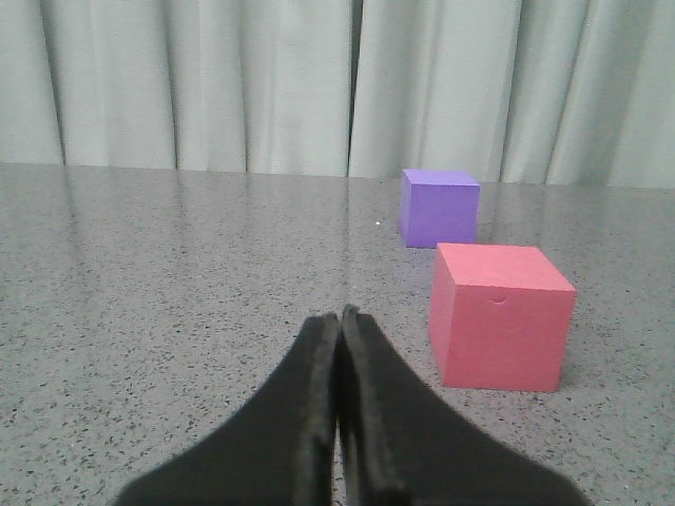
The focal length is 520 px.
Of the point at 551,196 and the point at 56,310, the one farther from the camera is the point at 551,196.
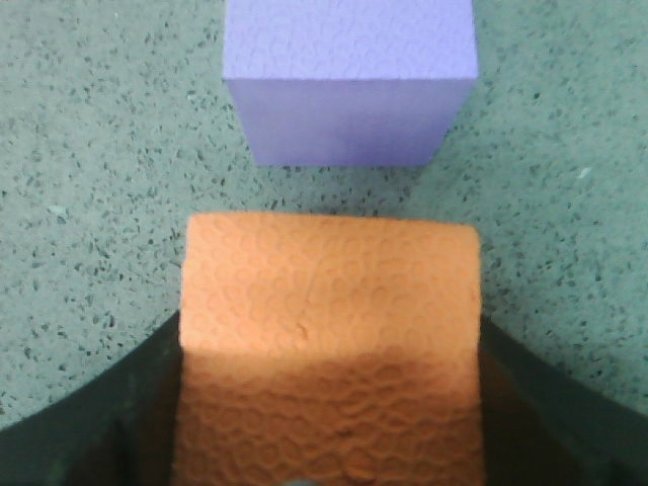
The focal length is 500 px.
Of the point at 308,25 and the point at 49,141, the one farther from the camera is the point at 49,141.
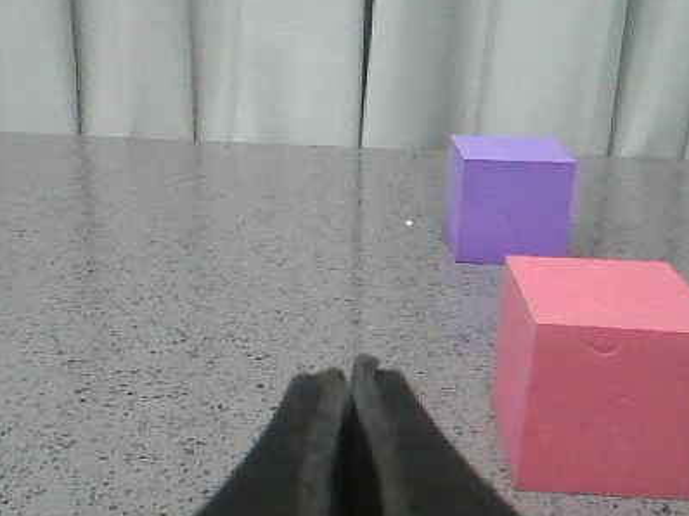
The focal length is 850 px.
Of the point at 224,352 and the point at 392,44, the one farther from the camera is the point at 392,44.
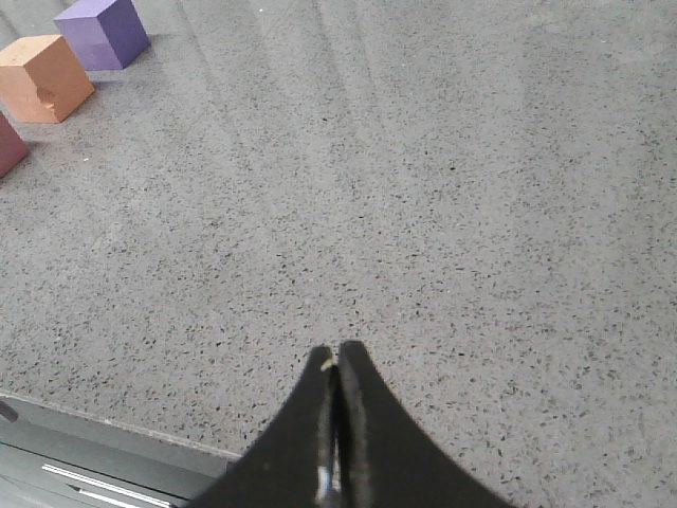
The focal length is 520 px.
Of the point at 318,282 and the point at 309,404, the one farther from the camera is the point at 318,282.
